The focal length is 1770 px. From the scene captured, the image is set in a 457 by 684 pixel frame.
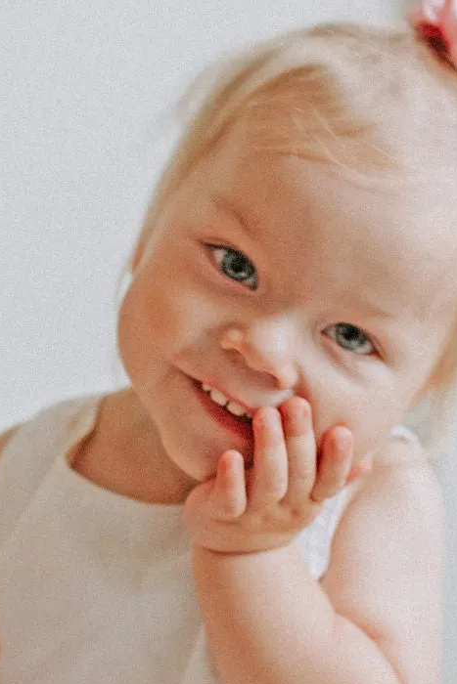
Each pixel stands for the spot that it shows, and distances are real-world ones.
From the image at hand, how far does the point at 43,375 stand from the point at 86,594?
82cm

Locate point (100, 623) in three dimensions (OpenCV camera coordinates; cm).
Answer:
(-7, 15, 97)

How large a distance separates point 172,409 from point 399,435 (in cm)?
20

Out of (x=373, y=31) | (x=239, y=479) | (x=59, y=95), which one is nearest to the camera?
(x=239, y=479)

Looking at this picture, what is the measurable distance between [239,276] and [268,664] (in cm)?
20

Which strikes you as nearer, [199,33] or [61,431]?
[61,431]

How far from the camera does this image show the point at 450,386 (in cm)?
100

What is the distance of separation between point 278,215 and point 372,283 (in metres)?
0.06

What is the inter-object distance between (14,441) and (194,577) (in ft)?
0.63

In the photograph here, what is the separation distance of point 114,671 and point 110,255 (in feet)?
2.82

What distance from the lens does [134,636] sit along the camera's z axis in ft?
3.15

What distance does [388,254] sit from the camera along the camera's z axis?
0.87 meters

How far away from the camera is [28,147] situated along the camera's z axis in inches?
68.3

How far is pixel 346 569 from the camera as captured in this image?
3.06 ft

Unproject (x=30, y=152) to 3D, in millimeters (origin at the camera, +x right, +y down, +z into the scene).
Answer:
(-192, -184, 1738)

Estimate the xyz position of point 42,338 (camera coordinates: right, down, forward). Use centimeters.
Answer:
(-18, 0, 177)

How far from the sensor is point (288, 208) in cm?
88

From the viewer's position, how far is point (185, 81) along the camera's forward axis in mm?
1766

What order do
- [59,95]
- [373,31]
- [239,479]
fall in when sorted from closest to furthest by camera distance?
[239,479] < [373,31] < [59,95]

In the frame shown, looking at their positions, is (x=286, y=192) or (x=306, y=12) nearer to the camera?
(x=286, y=192)

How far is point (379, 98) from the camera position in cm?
91

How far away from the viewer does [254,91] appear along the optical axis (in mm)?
945

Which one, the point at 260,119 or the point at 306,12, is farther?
the point at 306,12
